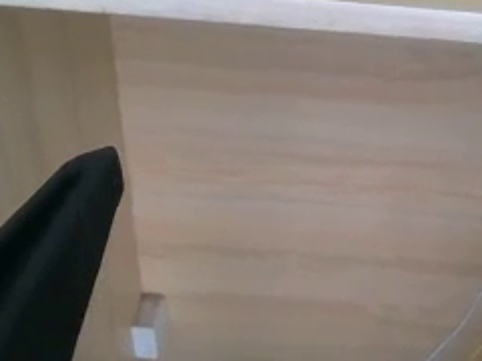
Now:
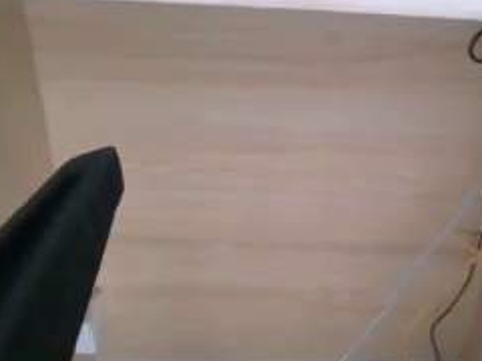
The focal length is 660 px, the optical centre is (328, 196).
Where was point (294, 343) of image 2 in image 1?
[355, 359]
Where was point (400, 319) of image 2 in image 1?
[466, 341]
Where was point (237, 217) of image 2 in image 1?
[308, 231]
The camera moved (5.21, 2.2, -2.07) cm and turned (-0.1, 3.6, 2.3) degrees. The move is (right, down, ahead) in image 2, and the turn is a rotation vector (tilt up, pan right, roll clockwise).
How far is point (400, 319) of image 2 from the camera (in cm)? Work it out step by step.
In image 1: (466, 341)
Lens distortion: small
Without the rotation = (466, 341) rotated by (0.1, -3.6, -2.3) degrees = (429, 333)
Parallax in x = 429 - 400 = 29 px
Pixels from centre = 429 - 328 = 101 px
Depth = (focal length * move right - pixels from centre * move ahead) / parallax = (660 * 5.21 - 101 * (-2.07)) / 29 = (3438.6 - (-209.07)) / 29 = 3647.67 / 29 = 125.8 cm
